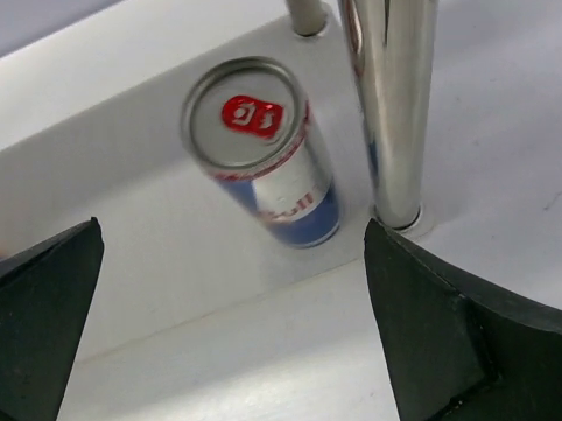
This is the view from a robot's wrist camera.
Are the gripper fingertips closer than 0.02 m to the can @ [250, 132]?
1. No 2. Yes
1. No

